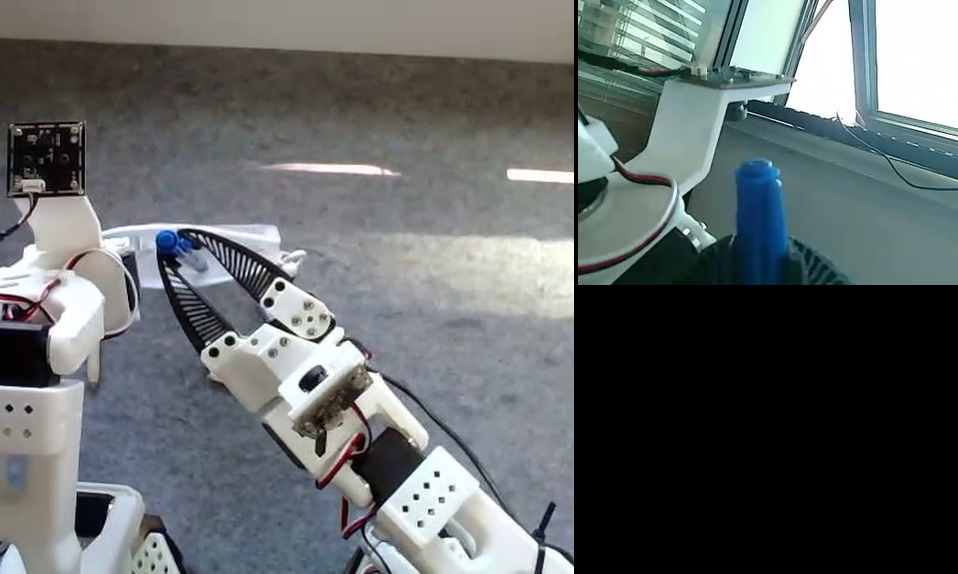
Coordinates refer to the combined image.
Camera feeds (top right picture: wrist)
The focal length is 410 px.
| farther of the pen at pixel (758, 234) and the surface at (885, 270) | the surface at (885, 270) |
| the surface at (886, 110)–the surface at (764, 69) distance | 35.6 centimeters |
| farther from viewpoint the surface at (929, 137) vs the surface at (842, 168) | the surface at (929, 137) |
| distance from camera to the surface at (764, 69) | 81.6 centimeters |
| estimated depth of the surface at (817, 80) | 92.5 centimeters |
